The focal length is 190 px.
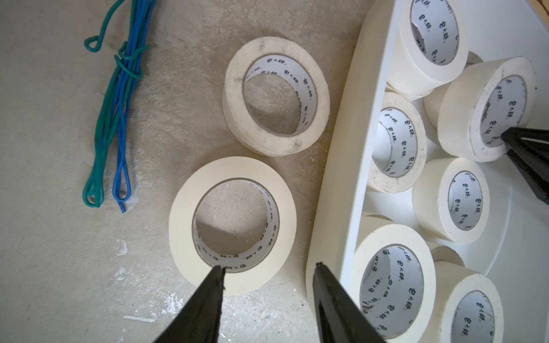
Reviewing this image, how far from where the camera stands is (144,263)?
183 millimetres

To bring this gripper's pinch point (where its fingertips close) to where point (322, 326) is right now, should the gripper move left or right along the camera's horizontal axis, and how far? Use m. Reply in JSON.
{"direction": "right", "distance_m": 0.022}

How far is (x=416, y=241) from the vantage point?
19.1 cm

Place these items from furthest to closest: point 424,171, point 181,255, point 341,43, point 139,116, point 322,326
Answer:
point 424,171 > point 341,43 > point 139,116 > point 181,255 > point 322,326

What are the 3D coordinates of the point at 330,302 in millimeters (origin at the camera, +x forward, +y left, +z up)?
(73, -22, -48)

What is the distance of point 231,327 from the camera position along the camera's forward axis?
0.674ft

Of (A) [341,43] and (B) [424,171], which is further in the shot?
(B) [424,171]

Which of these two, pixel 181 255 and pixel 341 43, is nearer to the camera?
pixel 181 255

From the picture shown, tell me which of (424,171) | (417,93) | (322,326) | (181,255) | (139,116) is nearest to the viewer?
(322,326)

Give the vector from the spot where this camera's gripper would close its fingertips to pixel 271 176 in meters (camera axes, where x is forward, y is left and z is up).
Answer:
(0.092, 0.001, 0.043)

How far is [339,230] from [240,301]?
0.443 ft

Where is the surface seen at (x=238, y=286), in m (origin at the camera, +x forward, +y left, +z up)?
(0.174, 0.031, -0.100)

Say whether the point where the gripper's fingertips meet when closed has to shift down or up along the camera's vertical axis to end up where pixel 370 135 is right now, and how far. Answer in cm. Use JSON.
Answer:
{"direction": "up", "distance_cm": 7.5}

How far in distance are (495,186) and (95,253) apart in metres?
0.54

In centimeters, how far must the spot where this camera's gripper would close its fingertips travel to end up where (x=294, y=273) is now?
15.4

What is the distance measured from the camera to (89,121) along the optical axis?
0.571ft

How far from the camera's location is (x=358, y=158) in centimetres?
15.8

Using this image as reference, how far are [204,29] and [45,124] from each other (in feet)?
0.55

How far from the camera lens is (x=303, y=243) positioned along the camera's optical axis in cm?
23.6

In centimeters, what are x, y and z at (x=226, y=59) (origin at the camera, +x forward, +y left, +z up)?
(21.5, 5.2, 11.4)

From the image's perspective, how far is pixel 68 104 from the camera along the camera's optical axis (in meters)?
0.17

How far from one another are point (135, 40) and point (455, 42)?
34.5cm

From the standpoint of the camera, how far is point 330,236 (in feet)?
0.57

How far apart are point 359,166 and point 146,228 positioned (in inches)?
7.89

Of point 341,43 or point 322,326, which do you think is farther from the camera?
point 341,43

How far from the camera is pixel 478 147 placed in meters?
0.25

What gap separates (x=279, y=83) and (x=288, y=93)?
0.051 ft
